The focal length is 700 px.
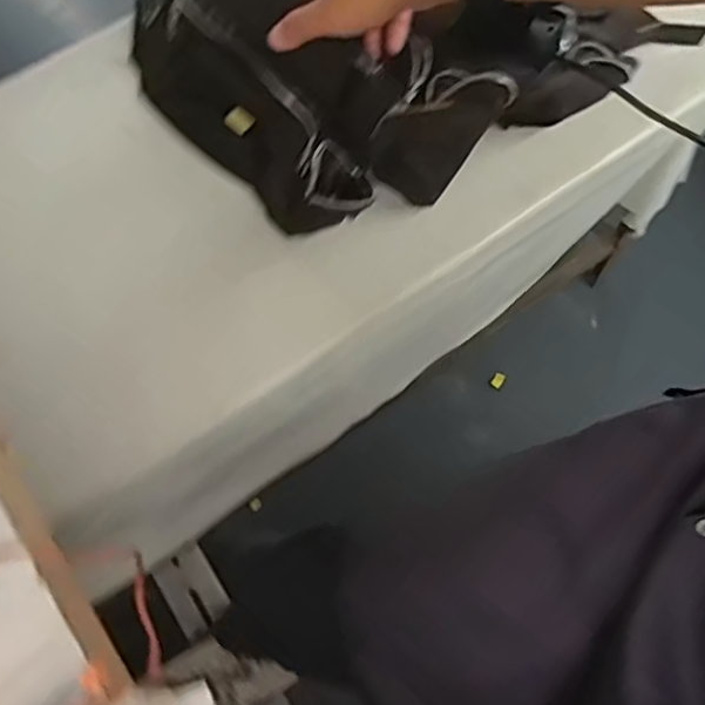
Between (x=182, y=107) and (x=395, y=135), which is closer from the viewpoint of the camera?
(x=395, y=135)

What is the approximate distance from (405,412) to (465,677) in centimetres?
67.8

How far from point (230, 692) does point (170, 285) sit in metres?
0.575

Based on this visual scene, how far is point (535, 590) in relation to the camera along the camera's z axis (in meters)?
0.478

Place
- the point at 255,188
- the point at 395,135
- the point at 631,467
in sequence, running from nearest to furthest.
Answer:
the point at 631,467
the point at 395,135
the point at 255,188

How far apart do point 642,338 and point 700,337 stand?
0.334ft

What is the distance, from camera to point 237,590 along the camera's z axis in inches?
40.84

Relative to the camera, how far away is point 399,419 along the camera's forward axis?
1.157m

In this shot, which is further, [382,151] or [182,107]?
[182,107]

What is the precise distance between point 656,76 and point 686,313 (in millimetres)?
580

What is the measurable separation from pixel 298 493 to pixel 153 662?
2.228 feet

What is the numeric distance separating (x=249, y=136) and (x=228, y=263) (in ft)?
0.404

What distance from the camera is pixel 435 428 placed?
1.170m

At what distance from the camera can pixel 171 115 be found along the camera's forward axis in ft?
2.338

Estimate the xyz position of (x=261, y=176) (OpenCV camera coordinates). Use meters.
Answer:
(-0.085, -0.169, 0.684)

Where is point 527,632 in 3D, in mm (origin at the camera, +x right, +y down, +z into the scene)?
(122, 195, 468)

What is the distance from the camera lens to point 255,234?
0.691 metres

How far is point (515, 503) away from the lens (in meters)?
0.502

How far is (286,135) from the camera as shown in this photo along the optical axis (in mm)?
674

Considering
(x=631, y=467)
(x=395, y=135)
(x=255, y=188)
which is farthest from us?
(x=255, y=188)

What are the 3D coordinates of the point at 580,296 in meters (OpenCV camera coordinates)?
(0.412, -0.101, 1.224)

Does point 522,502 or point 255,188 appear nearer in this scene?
point 522,502

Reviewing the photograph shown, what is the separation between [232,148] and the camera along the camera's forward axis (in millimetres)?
695
